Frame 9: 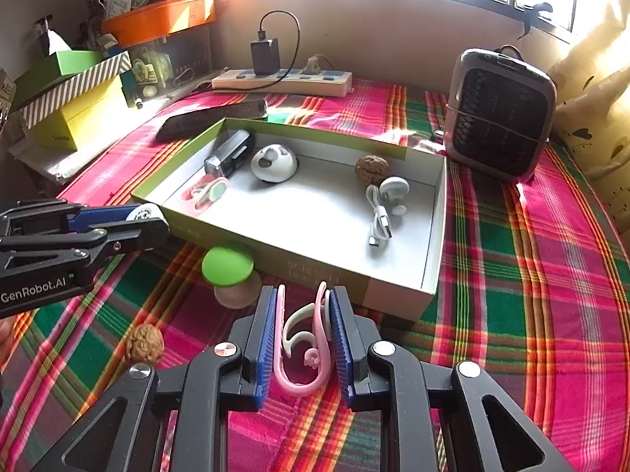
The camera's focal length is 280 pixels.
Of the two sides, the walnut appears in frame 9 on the left.
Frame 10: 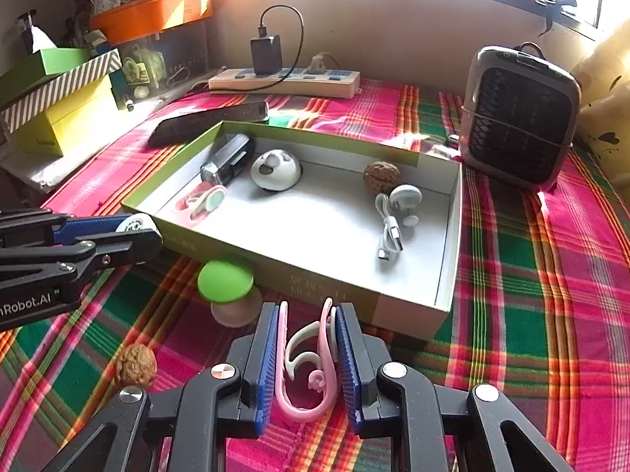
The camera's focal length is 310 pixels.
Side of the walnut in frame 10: left.
